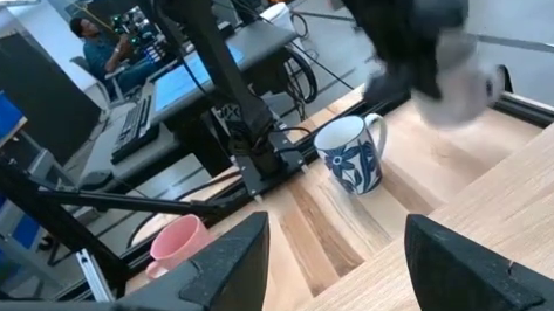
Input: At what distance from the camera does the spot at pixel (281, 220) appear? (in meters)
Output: About 0.675 meters from the camera.
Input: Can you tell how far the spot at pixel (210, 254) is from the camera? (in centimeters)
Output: About 7.9 centimeters from the camera.
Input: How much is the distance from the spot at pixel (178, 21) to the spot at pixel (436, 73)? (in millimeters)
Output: Just about 376 millimeters.
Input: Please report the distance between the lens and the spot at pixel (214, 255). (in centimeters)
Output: Approximately 7.8 centimeters.
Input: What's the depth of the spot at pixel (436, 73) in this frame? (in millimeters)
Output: Somewhere near 432 millimeters.
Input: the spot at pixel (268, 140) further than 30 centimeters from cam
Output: Yep.
